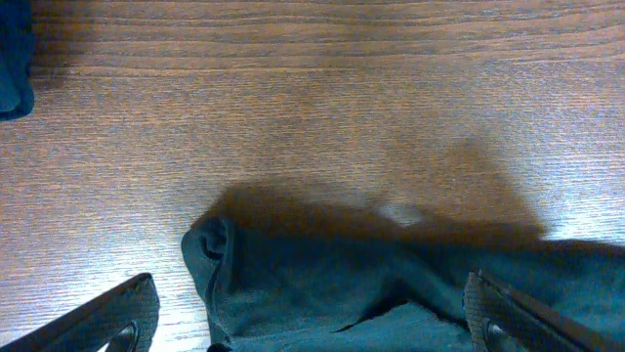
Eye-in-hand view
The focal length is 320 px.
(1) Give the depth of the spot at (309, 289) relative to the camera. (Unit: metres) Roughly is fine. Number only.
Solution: 0.18
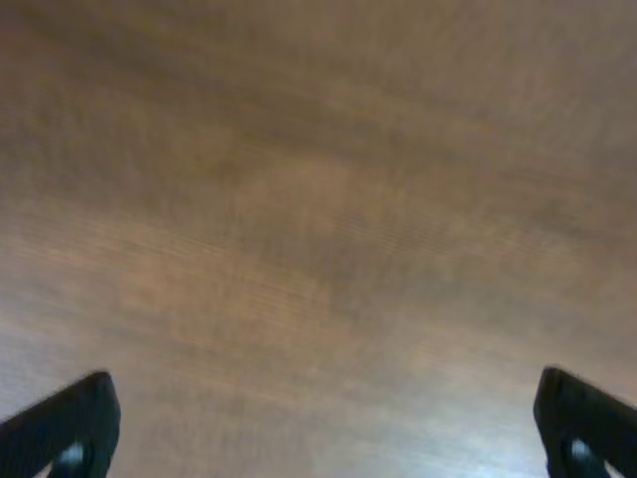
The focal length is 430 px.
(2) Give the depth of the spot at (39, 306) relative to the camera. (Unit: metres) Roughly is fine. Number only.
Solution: 0.16
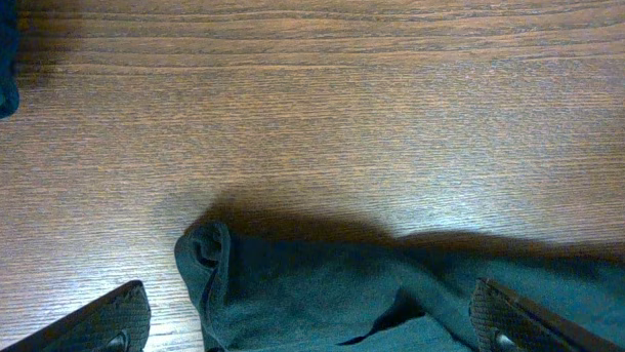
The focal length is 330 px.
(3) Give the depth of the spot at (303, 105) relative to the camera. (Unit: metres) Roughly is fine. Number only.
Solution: 0.17
